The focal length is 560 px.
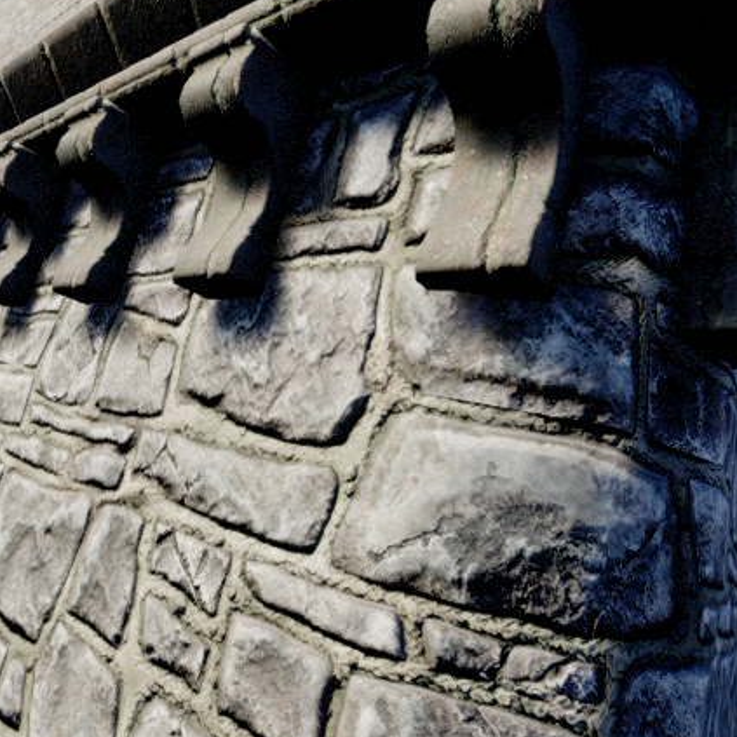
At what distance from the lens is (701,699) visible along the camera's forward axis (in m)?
1.41

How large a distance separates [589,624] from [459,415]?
0.54 metres

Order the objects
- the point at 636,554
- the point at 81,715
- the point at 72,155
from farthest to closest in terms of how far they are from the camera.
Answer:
the point at 72,155, the point at 81,715, the point at 636,554

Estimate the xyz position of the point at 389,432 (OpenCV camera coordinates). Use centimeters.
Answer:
(6, 17, 146)

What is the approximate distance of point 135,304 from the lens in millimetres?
2471

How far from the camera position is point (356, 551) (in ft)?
4.66

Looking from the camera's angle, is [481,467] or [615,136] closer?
[481,467]

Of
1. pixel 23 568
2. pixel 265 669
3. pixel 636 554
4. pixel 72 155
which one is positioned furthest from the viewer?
pixel 72 155

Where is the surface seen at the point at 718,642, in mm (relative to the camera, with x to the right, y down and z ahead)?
(1071, 834, 1669)

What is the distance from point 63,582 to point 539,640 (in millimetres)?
1830

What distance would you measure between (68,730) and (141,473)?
86 cm

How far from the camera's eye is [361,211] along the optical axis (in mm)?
1765

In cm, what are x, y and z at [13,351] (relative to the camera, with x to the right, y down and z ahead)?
(-195, -10, 314)

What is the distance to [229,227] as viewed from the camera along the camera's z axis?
198 cm

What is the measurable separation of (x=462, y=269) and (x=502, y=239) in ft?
0.39

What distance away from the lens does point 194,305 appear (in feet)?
7.18

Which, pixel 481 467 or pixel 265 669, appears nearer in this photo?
pixel 481 467

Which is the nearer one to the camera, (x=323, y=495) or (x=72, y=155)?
(x=323, y=495)

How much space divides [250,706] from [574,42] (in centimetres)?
193

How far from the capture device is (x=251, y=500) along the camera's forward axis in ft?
5.57

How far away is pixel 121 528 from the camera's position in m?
2.06

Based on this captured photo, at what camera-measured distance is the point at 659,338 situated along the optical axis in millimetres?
1394

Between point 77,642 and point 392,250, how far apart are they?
1762 millimetres
